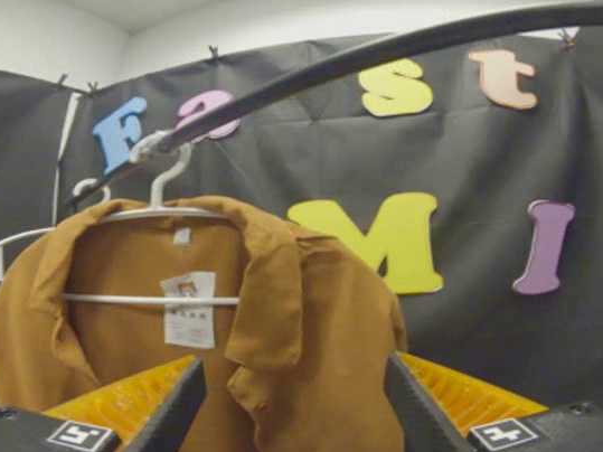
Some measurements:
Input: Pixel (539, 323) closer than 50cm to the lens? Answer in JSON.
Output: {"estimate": false}
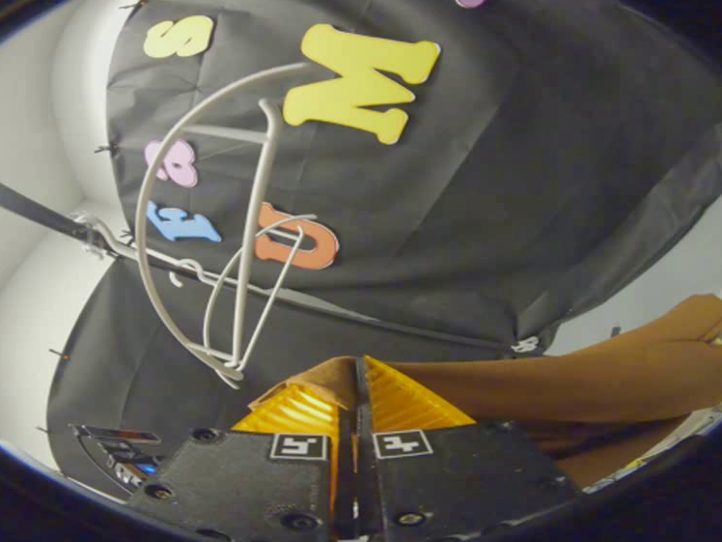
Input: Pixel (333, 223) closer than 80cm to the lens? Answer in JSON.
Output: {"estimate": false}
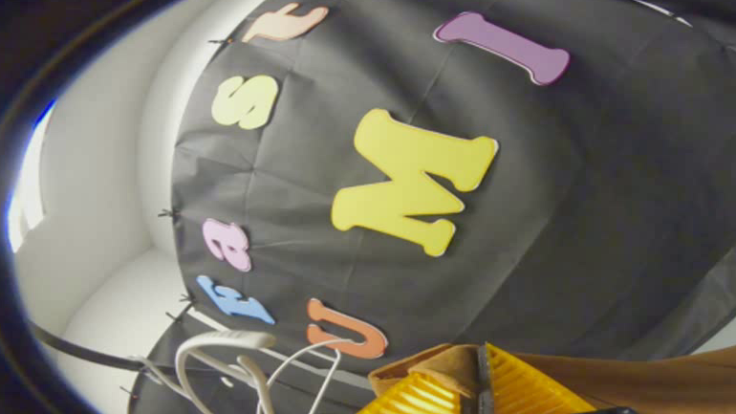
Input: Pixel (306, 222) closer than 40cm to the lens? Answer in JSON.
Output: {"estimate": false}
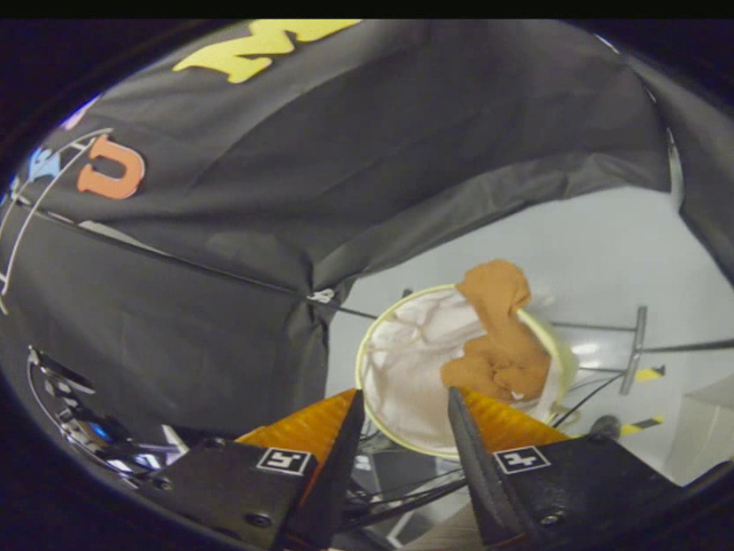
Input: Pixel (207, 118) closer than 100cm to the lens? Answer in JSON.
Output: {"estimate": true}
